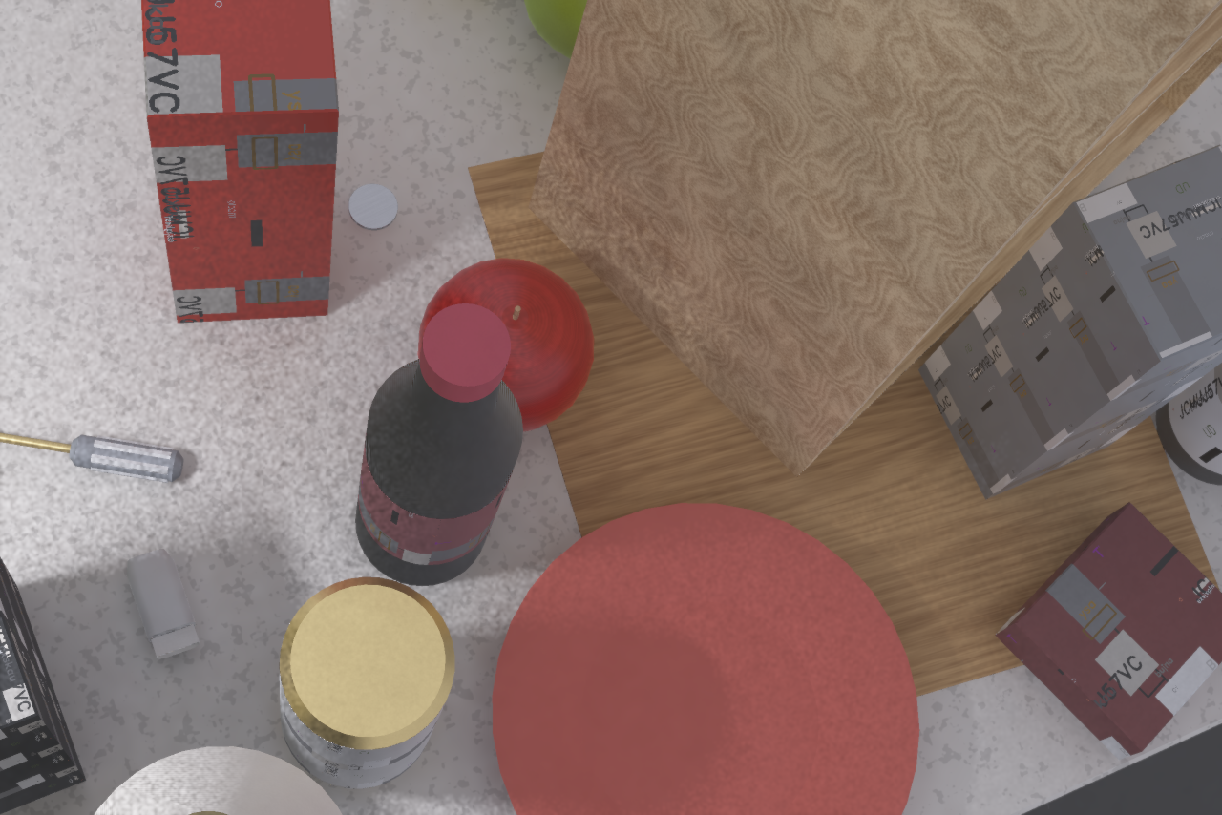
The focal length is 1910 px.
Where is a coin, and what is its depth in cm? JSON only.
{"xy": [372, 207], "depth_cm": 90.9}
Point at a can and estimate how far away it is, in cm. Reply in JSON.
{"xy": [363, 680], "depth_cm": 71.8}
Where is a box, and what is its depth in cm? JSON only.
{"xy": [1088, 327], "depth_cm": 76.8}
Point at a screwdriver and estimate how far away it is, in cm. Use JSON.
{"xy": [113, 455], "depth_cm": 83.9}
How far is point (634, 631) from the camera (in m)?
0.86
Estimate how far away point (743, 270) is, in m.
0.80
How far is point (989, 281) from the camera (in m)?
0.94
